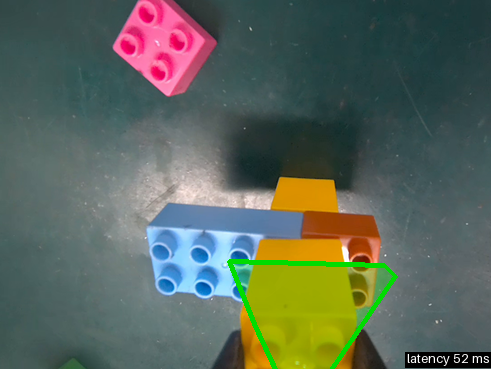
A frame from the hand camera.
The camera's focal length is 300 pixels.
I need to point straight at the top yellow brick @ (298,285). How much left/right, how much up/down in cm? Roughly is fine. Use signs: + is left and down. [+0, -2]
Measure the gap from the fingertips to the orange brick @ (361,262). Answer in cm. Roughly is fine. 4
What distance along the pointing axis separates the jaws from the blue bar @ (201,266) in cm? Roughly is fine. 4
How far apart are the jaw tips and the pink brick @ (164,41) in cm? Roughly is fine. 13
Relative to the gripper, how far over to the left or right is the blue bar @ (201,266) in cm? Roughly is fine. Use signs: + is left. +4
